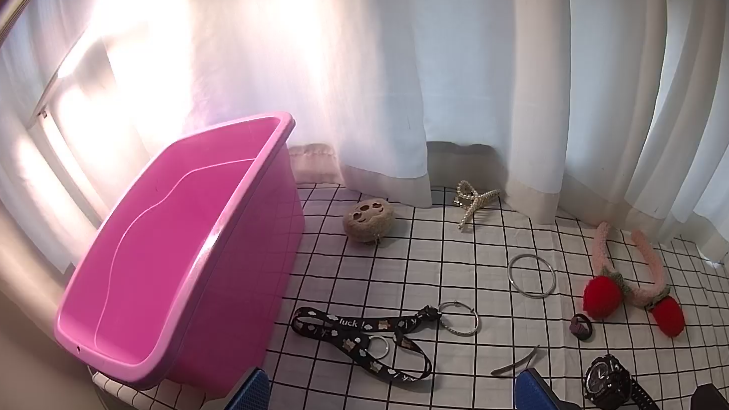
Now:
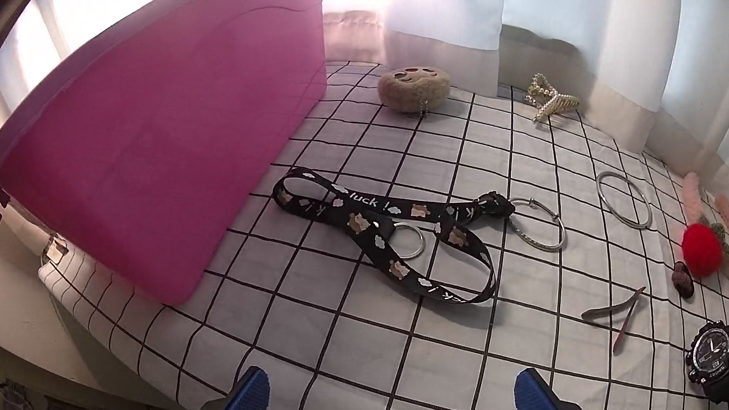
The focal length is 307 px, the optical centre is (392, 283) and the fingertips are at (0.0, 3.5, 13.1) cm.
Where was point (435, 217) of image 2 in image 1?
[393, 328]
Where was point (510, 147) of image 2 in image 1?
[441, 258]
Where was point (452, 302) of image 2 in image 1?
[408, 381]
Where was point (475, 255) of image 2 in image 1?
[418, 352]
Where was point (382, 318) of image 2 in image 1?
[371, 395]
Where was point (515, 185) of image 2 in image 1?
[444, 291]
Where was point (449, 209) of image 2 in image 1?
[400, 323]
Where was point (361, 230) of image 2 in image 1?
[351, 349]
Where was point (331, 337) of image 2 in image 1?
[345, 409]
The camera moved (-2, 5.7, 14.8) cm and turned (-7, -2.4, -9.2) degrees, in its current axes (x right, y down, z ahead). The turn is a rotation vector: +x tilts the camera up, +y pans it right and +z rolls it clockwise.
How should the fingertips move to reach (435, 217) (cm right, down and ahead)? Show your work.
Match in image 1: (393, 328)
Lens distortion: small
With the camera's turn undone = (393, 328) rotated by (7, 2.4, 9.2) degrees = (402, 291)
Disparity in y = 291 - 217 = 74 px
Pixels from centre = 291 - 283 = 8 px
Depth = (focal length × move down - pixels from centre × move ahead) / disparity = (307 × 5.7 - 8 × 14.8) / 74 = (1749.9 - 118.4) / 74 = 1631.5 / 74 = 22.0 cm
Right of the camera = (x - centre x) × depth / focal length = (435 - 392) × 22.0 / 307 = 3.1 cm
Down from the camera = (y - centre y) × depth / focal length = (217 - 283) × 22.0 / 307 = -4.7 cm
From the fingertips = (right, down, depth) - fingertips = (3.1, -4.7, 22.0) - (0.0, 3.5, 13.1) = (3.1, -8.2, 8.9) cm
Would the fingertips close on that exact spot? no
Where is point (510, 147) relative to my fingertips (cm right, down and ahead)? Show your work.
Match in image 1: (441, 258)
Lens distortion: too large to triangulate
Depth ≈ 25.6 cm
Right of the camera ≈ 11.2 cm
Down from the camera ≈ -12.9 cm
From the fingertips = (right, down, depth) - fingertips = (11.2, -12.9, 25.6) - (0.0, 3.5, 13.1) = (11.2, -16.4, 12.5) cm
Would the fingertips close on that exact spot? no
